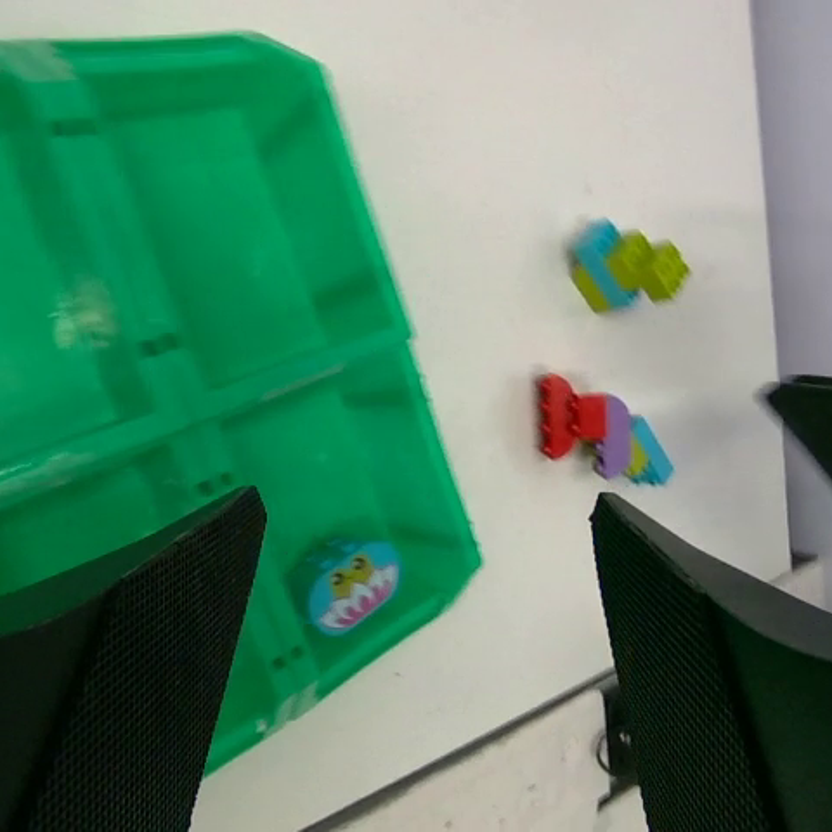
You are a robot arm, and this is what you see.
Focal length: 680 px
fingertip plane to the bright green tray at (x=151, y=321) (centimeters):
12.2
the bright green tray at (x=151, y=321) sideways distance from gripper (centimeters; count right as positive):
-11.7
